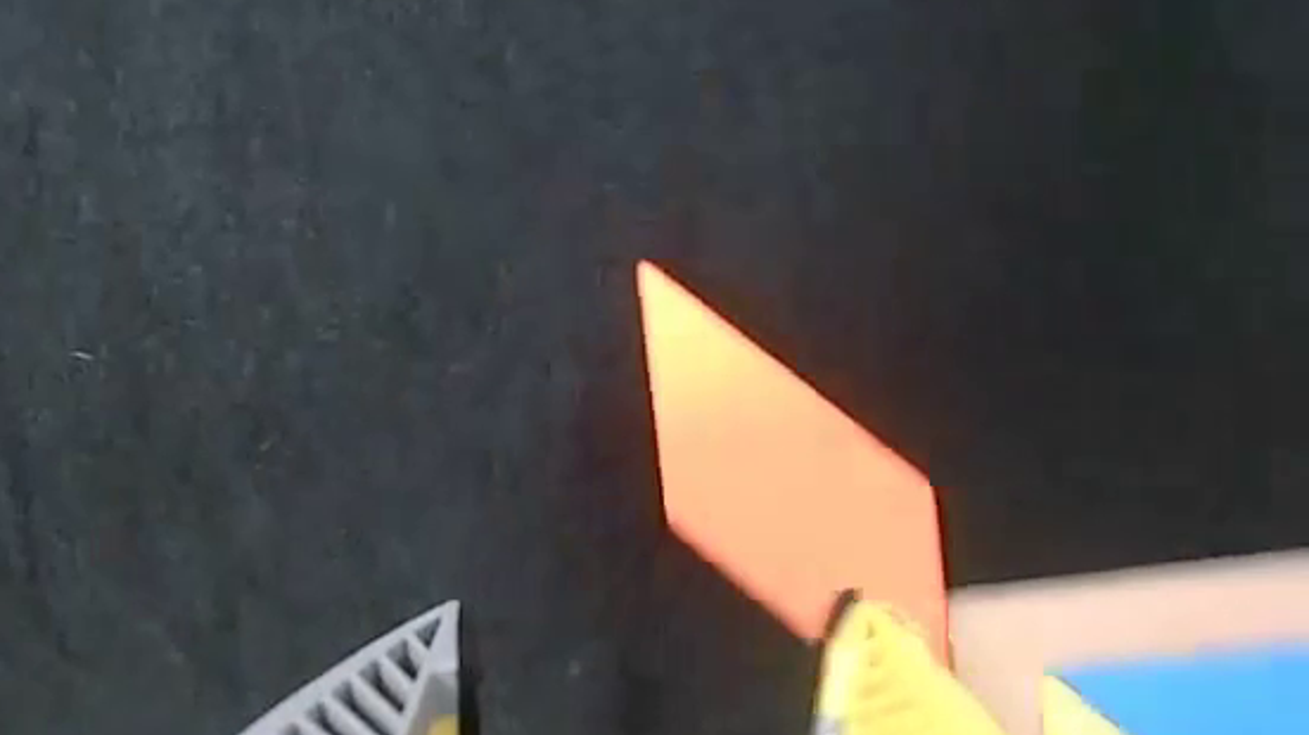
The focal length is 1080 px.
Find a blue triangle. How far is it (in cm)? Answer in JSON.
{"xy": [1222, 717], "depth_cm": 13.6}
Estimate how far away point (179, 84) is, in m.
0.154
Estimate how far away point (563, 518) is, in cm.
15.0
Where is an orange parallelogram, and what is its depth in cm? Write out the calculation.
Pixel: (778, 487)
Endpoints: (713, 561), (833, 408)
Size in pixels = √((833 − 713)² + (561 − 408)²) = 194 px
Real size ≈ 2.6 cm
Distance = focal length × real size ÷ size in pixels = 1080 × 2.6 ÷ 194 = 14.5 cm
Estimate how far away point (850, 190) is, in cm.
14.5
